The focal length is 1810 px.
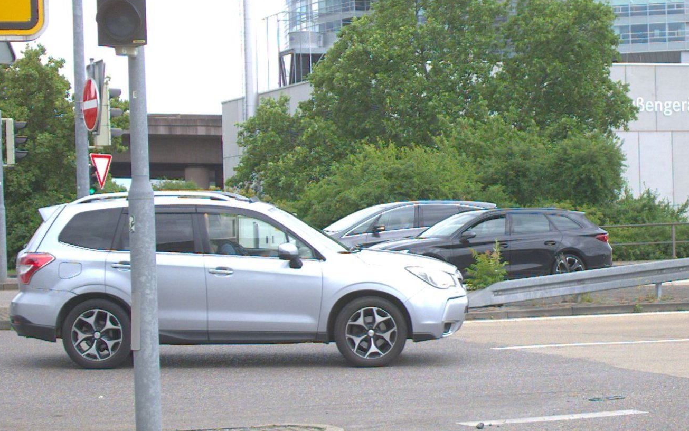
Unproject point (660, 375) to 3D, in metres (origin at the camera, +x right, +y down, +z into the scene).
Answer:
(2.90, 1.46, 16.54)

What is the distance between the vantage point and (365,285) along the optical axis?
17.3 metres

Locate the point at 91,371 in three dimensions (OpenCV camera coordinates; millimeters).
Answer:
(-2460, 1501, 17629)

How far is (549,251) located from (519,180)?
2220 cm

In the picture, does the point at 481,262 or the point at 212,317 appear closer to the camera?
the point at 212,317

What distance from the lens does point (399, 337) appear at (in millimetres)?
17396

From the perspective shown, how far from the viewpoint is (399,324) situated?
1736cm

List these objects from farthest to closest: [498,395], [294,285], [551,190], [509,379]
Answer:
[551,190] → [294,285] → [509,379] → [498,395]

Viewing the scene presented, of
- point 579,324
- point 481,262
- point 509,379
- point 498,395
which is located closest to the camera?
point 498,395

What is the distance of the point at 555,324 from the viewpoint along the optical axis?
2374 cm

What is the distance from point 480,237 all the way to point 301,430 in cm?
1900

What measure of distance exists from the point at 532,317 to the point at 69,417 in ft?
38.8

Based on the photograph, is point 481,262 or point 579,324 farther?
point 481,262

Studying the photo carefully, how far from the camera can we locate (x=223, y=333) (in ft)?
57.3

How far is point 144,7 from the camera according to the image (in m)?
10.9

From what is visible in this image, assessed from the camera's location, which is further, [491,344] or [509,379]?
[491,344]

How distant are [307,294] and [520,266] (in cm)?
844

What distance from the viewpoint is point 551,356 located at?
60.9 feet

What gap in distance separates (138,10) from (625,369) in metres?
7.92

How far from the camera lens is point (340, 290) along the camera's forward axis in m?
17.4

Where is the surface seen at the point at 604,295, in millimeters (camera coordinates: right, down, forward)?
(3710, 1129, 25712)

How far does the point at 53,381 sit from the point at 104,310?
3.56 feet

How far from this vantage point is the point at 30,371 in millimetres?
17592
